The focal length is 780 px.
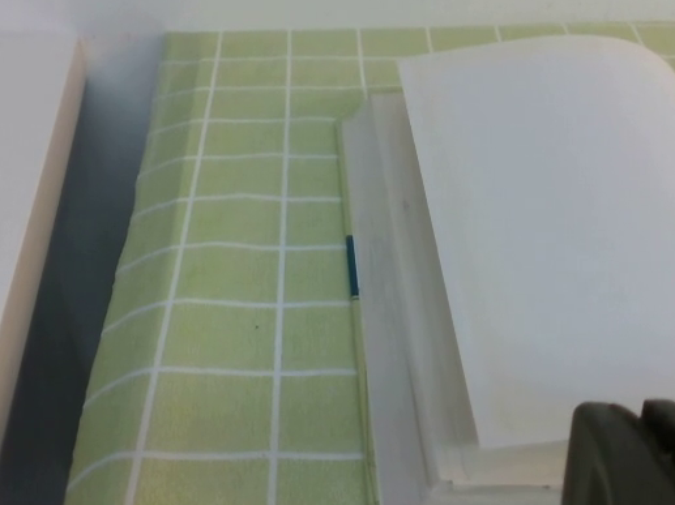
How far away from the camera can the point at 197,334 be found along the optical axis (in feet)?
1.090

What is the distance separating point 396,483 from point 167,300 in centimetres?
13.4

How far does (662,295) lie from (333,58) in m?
0.300

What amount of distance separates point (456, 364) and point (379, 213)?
0.112 meters

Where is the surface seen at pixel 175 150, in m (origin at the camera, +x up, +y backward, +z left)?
(0.059, -0.448, 0.093)

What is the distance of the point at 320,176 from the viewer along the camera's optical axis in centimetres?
42.6

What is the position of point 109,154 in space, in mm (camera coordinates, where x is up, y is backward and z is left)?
(78, -619, 181)

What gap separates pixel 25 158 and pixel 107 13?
0.155 m

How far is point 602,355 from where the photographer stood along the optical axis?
284 mm

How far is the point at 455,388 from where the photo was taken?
28.7 centimetres

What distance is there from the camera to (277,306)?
348 millimetres

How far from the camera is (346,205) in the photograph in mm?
406

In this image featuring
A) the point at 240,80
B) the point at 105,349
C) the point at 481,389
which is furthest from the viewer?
the point at 240,80

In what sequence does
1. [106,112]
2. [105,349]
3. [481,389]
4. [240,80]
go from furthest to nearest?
[106,112]
[240,80]
[105,349]
[481,389]

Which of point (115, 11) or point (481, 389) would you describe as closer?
point (481, 389)

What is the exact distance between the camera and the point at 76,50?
0.545m

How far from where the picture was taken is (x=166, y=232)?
0.389 m

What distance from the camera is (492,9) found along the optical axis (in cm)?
55.8

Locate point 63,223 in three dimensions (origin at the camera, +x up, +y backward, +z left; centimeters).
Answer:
(2.4, -65.1, 22.8)

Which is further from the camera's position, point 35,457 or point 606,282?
point 35,457

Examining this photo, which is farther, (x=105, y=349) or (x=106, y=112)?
(x=106, y=112)

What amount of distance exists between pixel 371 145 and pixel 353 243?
75 mm

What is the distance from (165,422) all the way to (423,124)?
0.194 metres
